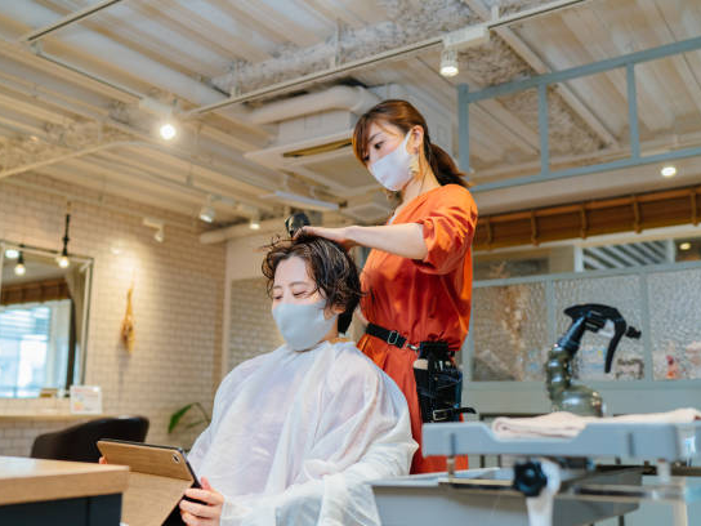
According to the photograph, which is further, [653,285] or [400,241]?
[653,285]

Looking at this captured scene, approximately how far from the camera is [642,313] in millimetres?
4248

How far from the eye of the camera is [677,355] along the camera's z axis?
414 centimetres

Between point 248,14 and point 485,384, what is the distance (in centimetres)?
273

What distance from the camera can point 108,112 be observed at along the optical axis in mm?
5527

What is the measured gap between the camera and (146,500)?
1392mm

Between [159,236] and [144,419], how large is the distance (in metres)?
2.90

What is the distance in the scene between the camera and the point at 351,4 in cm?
422

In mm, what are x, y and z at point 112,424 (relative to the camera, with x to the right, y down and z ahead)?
(-1602, 1090, 4951)

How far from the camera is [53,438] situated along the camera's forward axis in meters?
4.91

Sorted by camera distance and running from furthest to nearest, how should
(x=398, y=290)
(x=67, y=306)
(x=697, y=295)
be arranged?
(x=67, y=306) → (x=697, y=295) → (x=398, y=290)

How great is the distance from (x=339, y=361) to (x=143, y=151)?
5.39 m

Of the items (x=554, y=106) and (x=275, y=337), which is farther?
(x=275, y=337)

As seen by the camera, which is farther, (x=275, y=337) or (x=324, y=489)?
(x=275, y=337)

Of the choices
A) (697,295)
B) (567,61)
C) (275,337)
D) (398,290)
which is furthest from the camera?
(275,337)

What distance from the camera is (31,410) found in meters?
6.75

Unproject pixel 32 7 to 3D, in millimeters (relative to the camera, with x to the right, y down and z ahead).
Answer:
(-1738, -1400, 4026)

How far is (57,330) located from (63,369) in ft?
1.25

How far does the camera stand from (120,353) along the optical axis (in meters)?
7.62

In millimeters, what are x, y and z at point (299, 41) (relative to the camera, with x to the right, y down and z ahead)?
(-322, -1401, 4644)

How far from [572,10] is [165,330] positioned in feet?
18.3

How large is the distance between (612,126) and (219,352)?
508 centimetres

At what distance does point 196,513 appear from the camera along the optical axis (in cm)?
139
